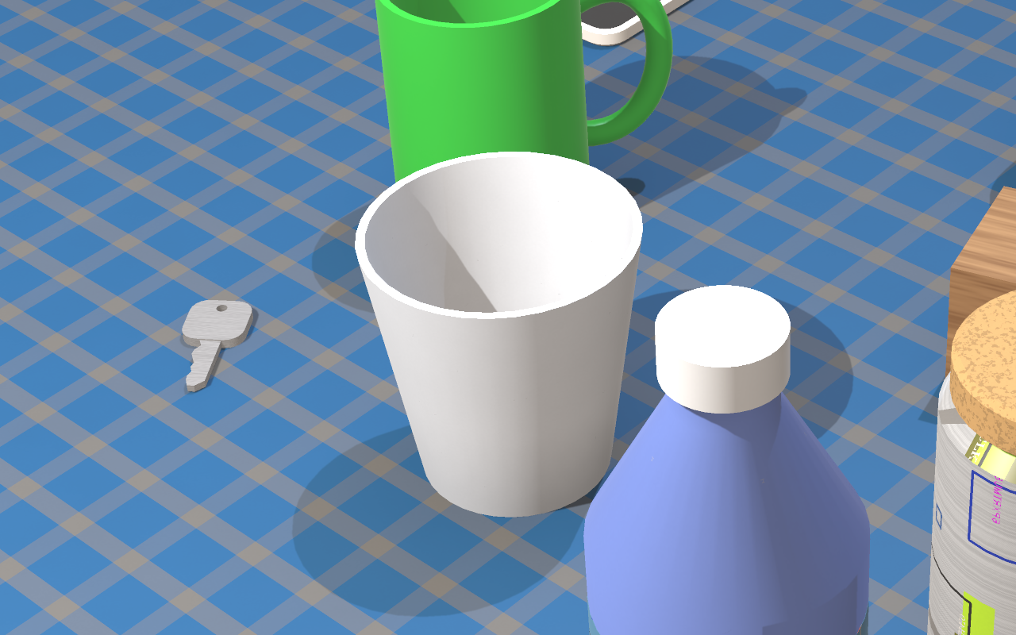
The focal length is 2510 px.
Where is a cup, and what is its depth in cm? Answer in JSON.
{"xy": [509, 374], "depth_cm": 76.4}
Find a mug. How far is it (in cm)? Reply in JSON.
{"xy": [503, 78], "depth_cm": 87.5}
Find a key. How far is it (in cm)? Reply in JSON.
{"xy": [213, 335], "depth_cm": 89.5}
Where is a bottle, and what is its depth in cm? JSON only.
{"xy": [726, 493], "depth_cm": 56.3}
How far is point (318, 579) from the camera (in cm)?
79.5
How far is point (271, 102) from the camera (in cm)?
102.4
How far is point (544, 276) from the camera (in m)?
0.83
